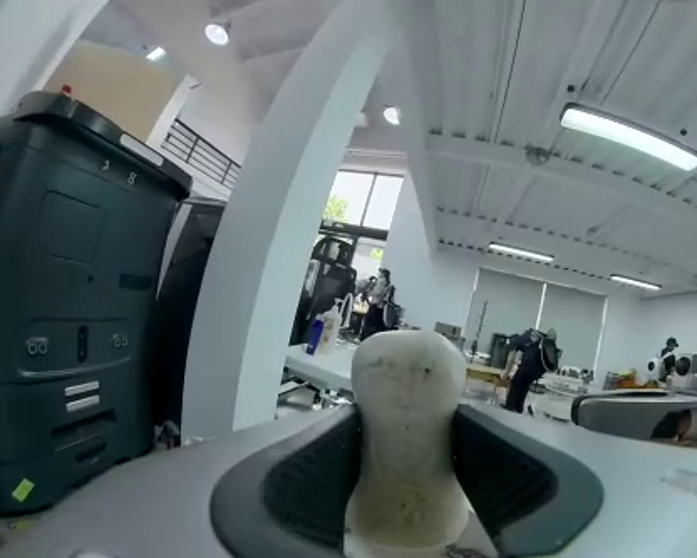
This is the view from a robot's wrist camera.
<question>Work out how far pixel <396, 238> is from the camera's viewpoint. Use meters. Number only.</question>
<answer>5.468</answer>
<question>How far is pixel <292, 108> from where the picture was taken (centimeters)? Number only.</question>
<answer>74.9</answer>
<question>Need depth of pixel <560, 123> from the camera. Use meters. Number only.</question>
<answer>1.153</answer>
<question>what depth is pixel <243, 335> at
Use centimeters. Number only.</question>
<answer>65.9</answer>
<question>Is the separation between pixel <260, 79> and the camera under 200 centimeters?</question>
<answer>No.</answer>
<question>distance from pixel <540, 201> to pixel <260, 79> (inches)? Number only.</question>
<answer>232.7</answer>
